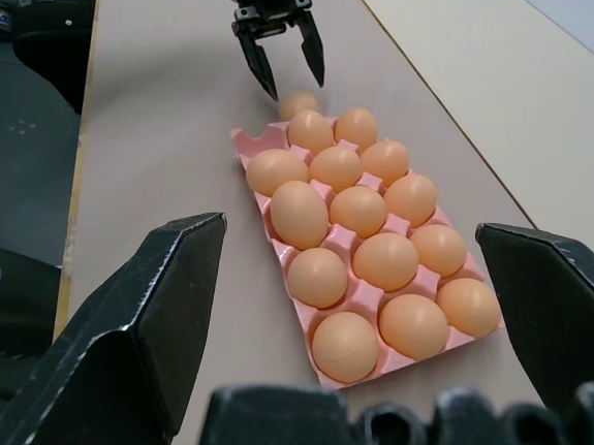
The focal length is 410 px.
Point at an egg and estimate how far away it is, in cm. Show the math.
Position in the image: (414, 328)
Endpoints: (382, 310), (446, 341)
Size in the image = √((446 − 382)² + (341 − 310)²) = 71 px
True size ≈ 4.2 cm
Distance = focal length × true size ÷ size in the image = 410 × 4.2 ÷ 71 = 24.3 cm
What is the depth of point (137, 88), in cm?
41.7
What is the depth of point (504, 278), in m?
0.09
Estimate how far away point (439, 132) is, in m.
0.45
